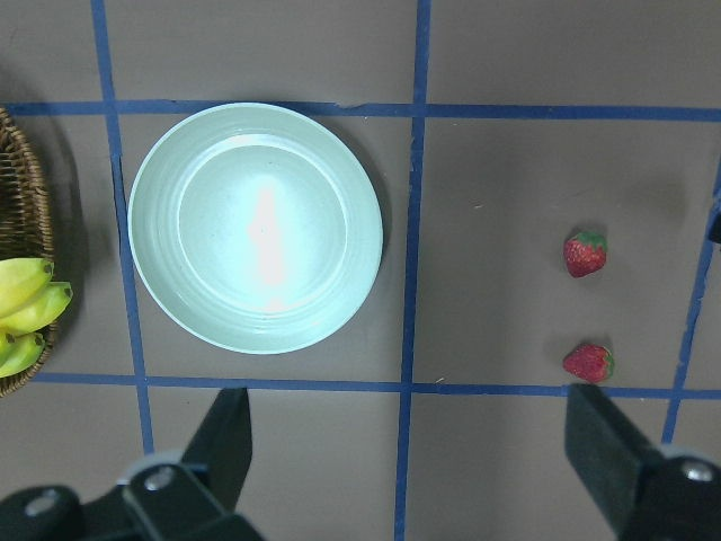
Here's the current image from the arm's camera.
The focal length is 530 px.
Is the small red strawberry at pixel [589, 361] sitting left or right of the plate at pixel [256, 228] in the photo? Right.
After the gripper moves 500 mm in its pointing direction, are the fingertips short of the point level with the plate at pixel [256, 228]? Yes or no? No.
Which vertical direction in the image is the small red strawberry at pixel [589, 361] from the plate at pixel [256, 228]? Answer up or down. Down.
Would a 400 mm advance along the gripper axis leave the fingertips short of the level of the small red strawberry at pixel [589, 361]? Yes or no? No.
